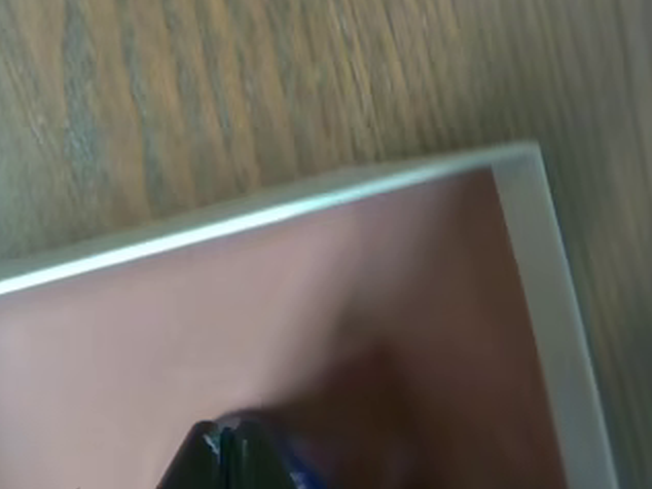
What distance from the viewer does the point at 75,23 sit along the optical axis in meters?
0.185

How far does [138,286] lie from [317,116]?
7.8 cm

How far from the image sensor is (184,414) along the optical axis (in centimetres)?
20.0

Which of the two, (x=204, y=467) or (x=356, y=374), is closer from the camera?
(x=204, y=467)

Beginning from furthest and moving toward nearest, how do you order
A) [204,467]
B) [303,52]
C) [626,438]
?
[626,438] → [303,52] → [204,467]

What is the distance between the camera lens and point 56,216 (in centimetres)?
18.5

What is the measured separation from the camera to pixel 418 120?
22.8cm

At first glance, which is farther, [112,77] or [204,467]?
[112,77]

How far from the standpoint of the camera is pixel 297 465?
0.214m

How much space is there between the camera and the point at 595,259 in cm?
25.7

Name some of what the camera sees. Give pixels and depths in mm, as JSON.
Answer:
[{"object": "container floor", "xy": [46, 420], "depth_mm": 185}]

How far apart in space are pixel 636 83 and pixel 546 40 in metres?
0.041

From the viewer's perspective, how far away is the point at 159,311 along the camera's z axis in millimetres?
196

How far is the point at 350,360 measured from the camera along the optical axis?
8.67 inches

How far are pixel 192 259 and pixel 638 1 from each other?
188mm

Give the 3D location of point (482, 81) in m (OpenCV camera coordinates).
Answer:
(0.052, -0.056, 0.236)

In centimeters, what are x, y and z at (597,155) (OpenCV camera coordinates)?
(9.5, -3.2, 25.5)

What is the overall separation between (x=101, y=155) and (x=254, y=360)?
7.8 centimetres
